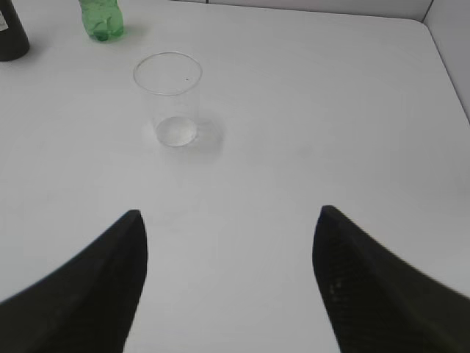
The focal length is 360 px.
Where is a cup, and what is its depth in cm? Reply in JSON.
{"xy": [167, 77], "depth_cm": 43.6}
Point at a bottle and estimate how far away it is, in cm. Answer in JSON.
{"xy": [101, 15], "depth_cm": 54.3}
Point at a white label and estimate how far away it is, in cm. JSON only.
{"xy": [4, 26], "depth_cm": 49.8}
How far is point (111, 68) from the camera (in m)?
0.533
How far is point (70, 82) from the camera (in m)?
0.511
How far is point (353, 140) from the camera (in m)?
0.455
